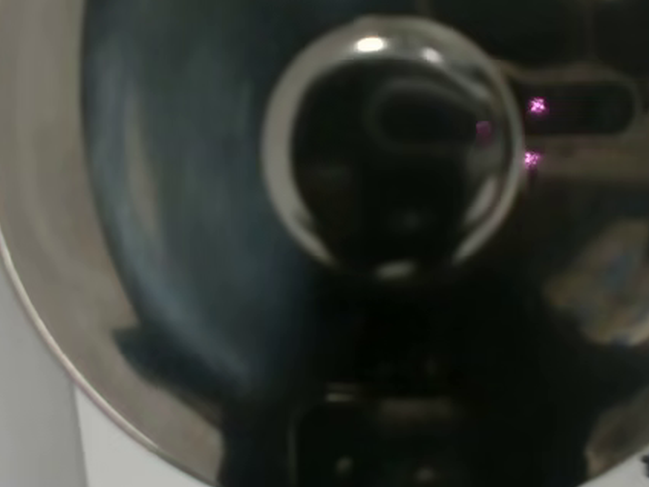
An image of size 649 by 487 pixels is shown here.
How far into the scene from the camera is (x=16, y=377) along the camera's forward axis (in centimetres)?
46.7

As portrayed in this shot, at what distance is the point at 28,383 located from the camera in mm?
473

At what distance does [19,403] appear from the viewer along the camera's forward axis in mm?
468

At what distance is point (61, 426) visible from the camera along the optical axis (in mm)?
489

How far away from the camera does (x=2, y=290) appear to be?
0.462m
